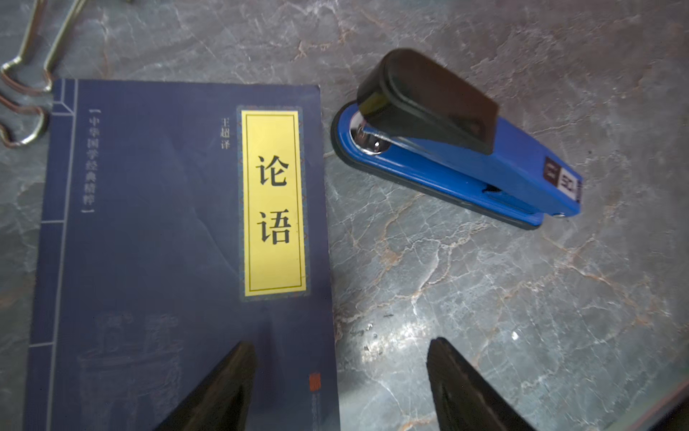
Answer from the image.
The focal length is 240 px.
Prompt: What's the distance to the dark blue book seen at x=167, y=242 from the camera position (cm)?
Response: 12.0 centimeters or so.

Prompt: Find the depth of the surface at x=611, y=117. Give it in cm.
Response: Close to 21.2 centimeters.

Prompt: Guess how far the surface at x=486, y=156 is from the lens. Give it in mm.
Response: About 120 millimeters from the camera.

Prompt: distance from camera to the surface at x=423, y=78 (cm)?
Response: Depth: 10.5 centimeters.

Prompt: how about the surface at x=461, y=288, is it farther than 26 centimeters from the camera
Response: No.

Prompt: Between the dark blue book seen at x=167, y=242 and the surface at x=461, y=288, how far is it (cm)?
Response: Straight line: 17.2 centimeters.

